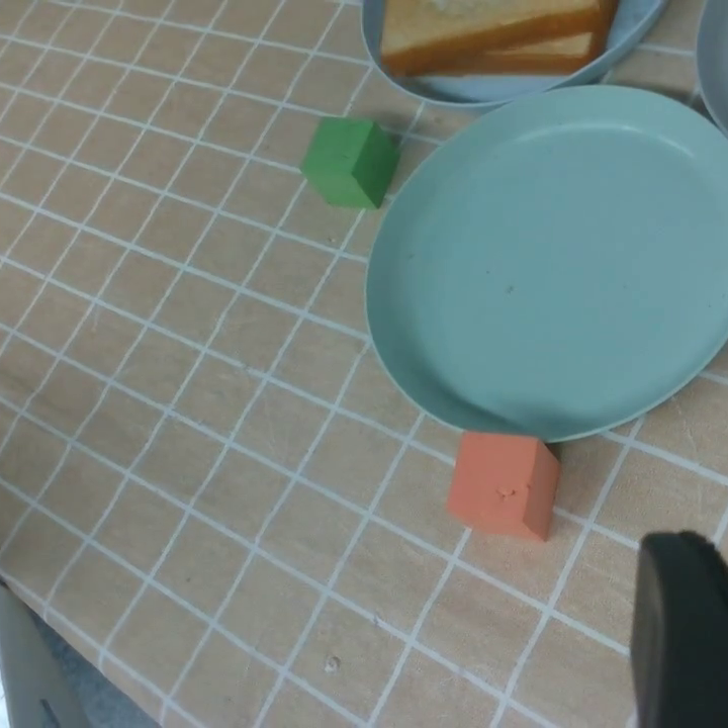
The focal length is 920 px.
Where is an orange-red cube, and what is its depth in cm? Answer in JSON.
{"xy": [502, 486], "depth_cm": 37.5}
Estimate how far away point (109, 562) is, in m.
0.482
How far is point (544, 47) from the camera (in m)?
0.475
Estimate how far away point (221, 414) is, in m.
0.491
